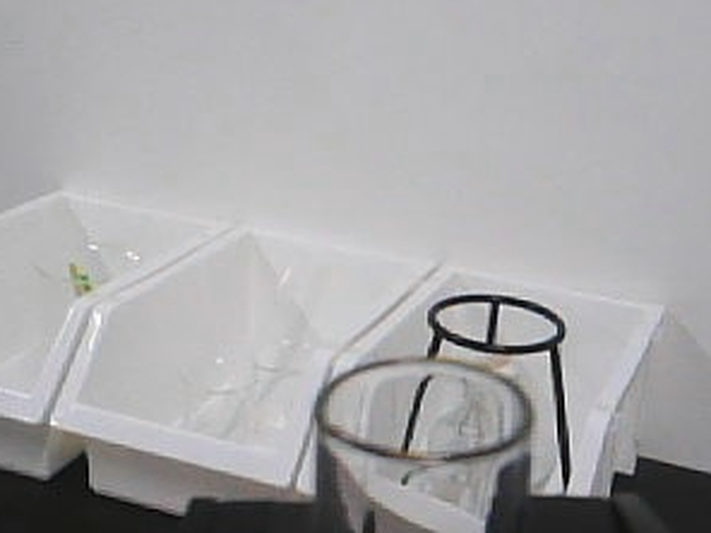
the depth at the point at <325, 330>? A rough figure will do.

87 cm.

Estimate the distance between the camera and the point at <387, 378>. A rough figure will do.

12 cm.

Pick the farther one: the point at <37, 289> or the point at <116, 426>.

The point at <37, 289>.

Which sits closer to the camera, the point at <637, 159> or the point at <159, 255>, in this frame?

The point at <637, 159>.

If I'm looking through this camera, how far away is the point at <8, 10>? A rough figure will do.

91 cm.

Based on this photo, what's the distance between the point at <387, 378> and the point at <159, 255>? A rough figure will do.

80 cm.

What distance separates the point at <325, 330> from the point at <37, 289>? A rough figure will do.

22 cm.

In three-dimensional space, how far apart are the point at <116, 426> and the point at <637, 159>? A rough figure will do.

37 cm.

